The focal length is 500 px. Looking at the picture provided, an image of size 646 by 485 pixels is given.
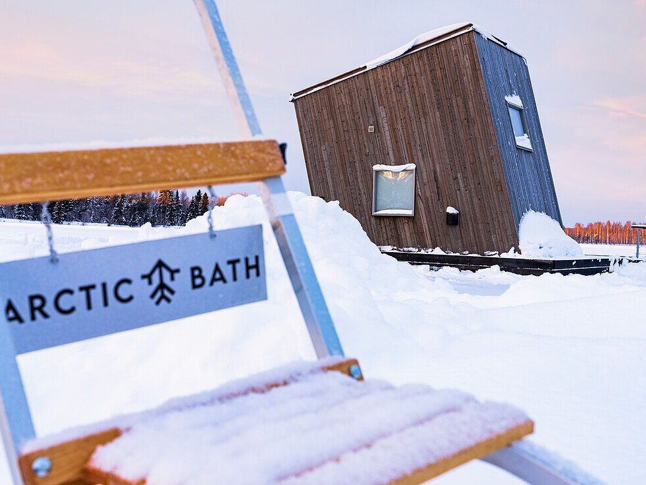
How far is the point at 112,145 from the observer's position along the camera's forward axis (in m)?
1.25

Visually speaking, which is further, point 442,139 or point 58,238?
point 442,139

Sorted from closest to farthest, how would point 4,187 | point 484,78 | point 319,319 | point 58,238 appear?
1. point 4,187
2. point 319,319
3. point 58,238
4. point 484,78

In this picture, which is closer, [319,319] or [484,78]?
[319,319]

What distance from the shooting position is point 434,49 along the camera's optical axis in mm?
9459

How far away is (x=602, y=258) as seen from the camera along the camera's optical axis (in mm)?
9476

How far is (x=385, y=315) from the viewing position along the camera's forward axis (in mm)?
3176

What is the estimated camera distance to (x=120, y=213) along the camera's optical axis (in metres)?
11.0

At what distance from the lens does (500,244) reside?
9102mm

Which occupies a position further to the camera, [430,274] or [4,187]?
[430,274]

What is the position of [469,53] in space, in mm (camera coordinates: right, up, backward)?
(2599, 3364, -8965)

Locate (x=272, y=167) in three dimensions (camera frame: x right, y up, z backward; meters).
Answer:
(-0.15, 0.21, -1.45)

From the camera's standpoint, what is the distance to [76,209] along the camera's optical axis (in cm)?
1061

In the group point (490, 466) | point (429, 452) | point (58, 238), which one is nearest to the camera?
point (429, 452)

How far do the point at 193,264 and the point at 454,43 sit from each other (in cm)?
895

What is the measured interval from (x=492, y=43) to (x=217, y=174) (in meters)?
9.65

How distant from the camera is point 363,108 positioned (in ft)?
34.8

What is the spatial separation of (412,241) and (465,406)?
9.41 metres

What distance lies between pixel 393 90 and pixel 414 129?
935 millimetres

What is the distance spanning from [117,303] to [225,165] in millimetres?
469

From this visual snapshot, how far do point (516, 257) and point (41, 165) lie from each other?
8569 millimetres

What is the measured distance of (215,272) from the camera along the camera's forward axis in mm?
1488

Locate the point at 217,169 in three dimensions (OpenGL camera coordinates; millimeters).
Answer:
(-282, 195, -1345)
